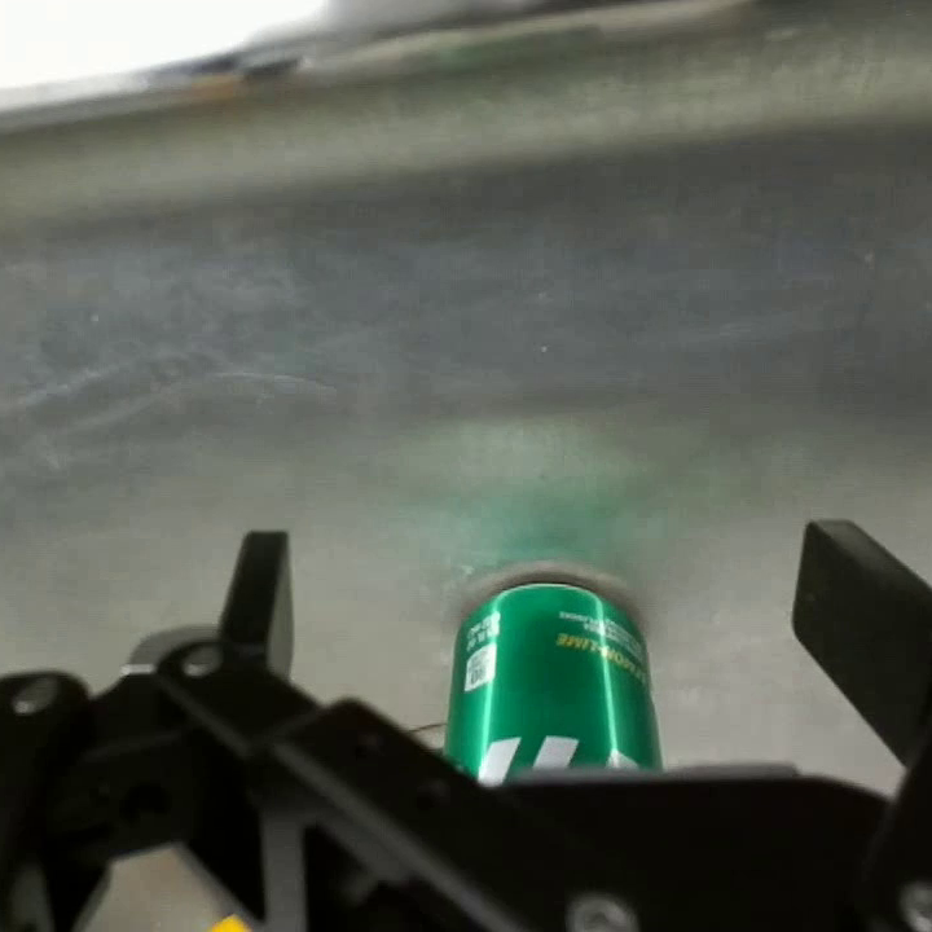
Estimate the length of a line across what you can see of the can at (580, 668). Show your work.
Real span ≈ 4.9 cm
Opposite edges: (452, 680), (649, 662)
Span in the image = √((649 − 452)² + (680 − 662)²) = 198 px
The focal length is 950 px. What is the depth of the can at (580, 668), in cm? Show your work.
Distance = focal length × real span / span in the image = 950 × 4.9 / 198 = 23.5 cm
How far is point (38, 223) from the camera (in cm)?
22.2
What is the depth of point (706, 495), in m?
0.24
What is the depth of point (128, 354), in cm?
23.9
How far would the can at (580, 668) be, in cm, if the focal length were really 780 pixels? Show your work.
Distance = focal length × real span / span in the image = 780 × 4.9 / 198 = 19.3 cm
